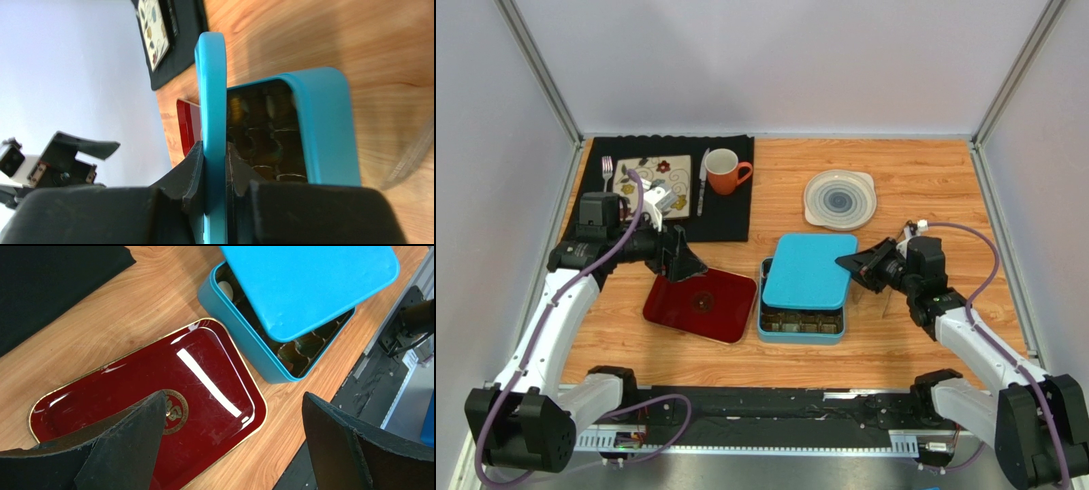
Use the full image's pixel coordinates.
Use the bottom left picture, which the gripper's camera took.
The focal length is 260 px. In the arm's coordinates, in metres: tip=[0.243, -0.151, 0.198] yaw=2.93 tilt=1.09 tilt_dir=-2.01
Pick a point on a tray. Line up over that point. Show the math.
Tray: pixel (211, 377)
Where the gripper would land: (174, 405)
Gap right in the image ~ 0.047 m
Gap up in the image ~ 0.039 m
Image right, in the arm's axes = (cos(yaw), sin(yaw)) = (cos(2.93), sin(2.93)) = (-0.978, 0.210)
Image up, in the arm's axes = (-sin(yaw), cos(yaw)) = (-0.210, -0.978)
Move = gap right * image right + gap up * image up = 0.047 * (-0.978, 0.210) + 0.039 * (-0.210, -0.978) = (-0.054, -0.028) m
New position = tip + move = (0.243, -0.151) + (-0.054, -0.028) = (0.189, -0.179) m
Distance to move = sqrt((-0.054)**2 + (-0.028)**2) = 0.061 m
Lined up before moving (within 0.02 m)? 0.061 >= 0.02, so no
